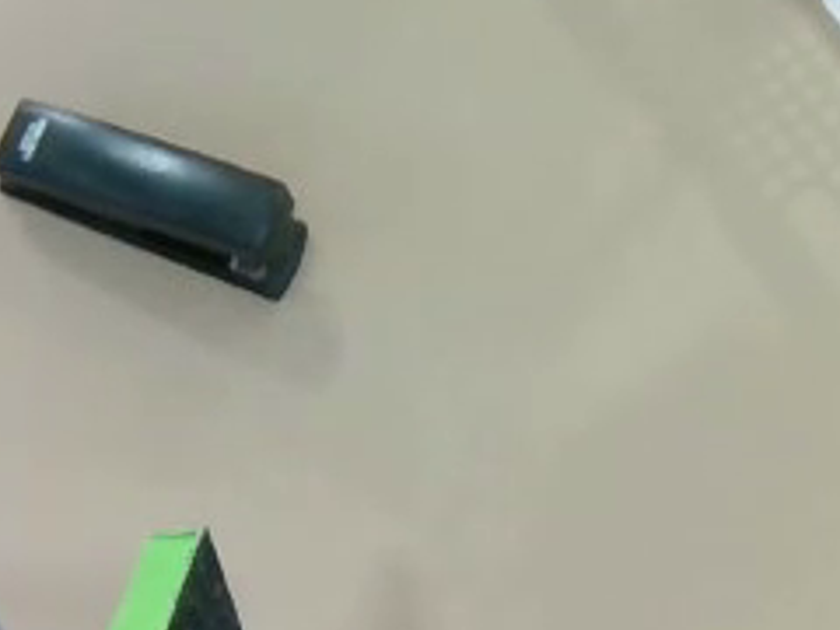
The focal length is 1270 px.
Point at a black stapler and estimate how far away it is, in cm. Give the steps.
Pixel: (201, 211)
Endpoints: (5, 137), (302, 250)
Apparent size = sqrt((302 - 5)^2 + (250 - 137)^2) = 318 px
Real size ≈ 11.9 cm
Depth = focal length * real size / apparent size = 1270 * 11.9 / 318 = 47.5 cm
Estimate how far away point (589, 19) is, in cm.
54.3
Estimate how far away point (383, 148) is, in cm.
50.9
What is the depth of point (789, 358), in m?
0.509
